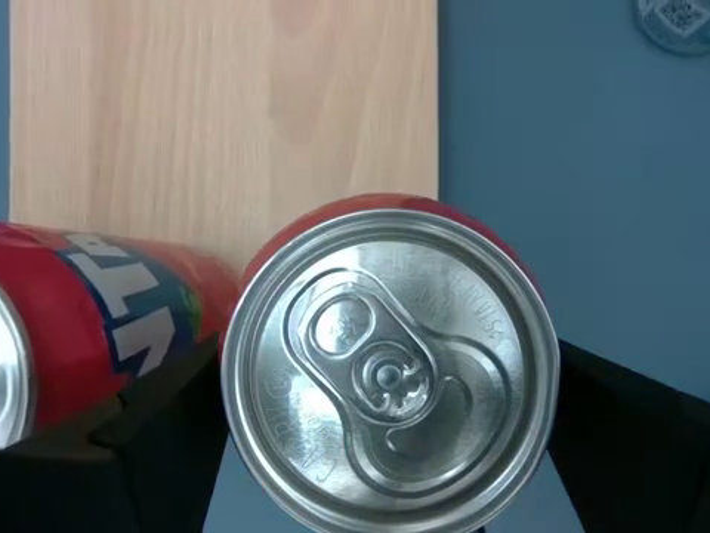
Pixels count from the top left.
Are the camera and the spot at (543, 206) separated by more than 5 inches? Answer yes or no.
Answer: Yes.
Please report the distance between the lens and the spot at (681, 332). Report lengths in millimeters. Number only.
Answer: 228
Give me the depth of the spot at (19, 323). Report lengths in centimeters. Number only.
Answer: 8.3
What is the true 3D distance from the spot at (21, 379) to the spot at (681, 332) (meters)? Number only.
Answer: 0.257
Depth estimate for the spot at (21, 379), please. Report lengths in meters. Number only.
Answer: 0.083
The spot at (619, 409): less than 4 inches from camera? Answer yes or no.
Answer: Yes.
